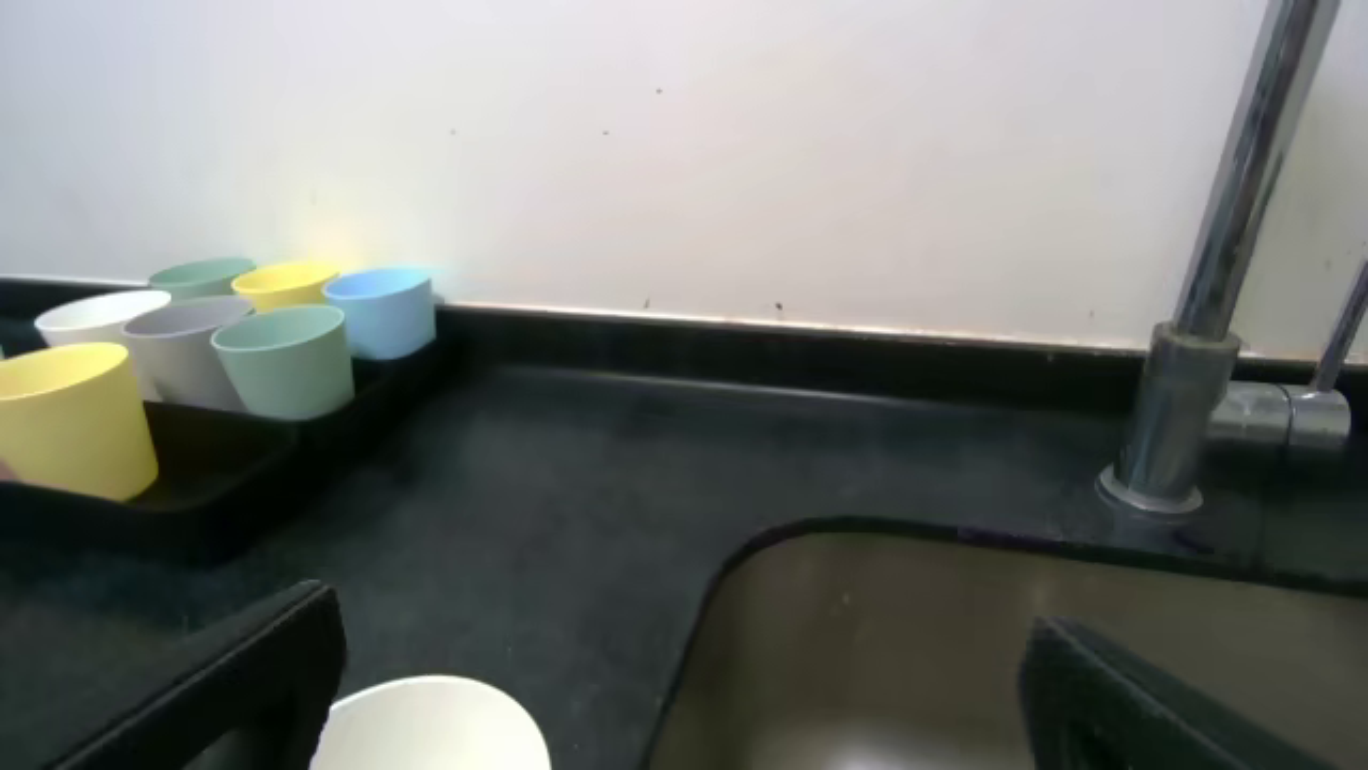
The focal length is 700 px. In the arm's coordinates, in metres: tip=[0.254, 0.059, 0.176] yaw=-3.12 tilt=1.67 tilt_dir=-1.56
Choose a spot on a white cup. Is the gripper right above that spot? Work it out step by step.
White cup: pixel (424, 724)
Where the gripper would land: below the image
Error right in the image ≈ -0.104 m
Error up in the image ≈ 0.076 m
Image right, in the arm's axes = (cos(yaw), sin(yaw)) = (cos(-3.12), sin(-3.12)) = (-1.000, -0.022)
Image up, in the arm's axes = (-sin(yaw), cos(yaw)) = (0.022, -1.000)
Move = error right * image right + error up * image up = -0.104 * (-1.000, -0.022) + 0.076 * (0.022, -1.000) = (0.106, -0.074) m
Goal = tip + move = (0.254, 0.059) + (0.106, -0.074) = (0.360, -0.015) m
Length of the move = sqrt(0.106^2 + (-0.074)^2) = 0.129 m
Lined up (within 0.02 m)? 0.129 >= 0.02, so no
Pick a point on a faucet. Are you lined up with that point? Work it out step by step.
Faucet: pixel (1193, 405)
Where the gripper would land: below the image
Error right in the image ≈ 0.243 m
Error up in the image ≈ 0.261 m
Image right, in the arm's axes = (cos(yaw), sin(yaw)) = (cos(-3.12), sin(-3.12)) = (-1.000, -0.022)
Image up, in the arm's axes = (-sin(yaw), cos(yaw)) = (0.022, -1.000)
Move = error right * image right + error up * image up = 0.243 * (-1.000, -0.022) + 0.261 * (0.022, -1.000) = (-0.237, -0.266) m
Goal = tip + move = (0.254, 0.059) + (-0.237, -0.266) = (0.017, -0.207) m
Length of the move = sqrt((-0.237)^2 + (-0.266)^2) = 0.356 m
Lined up (within 0.02 m)? 0.356 >= 0.02, so no
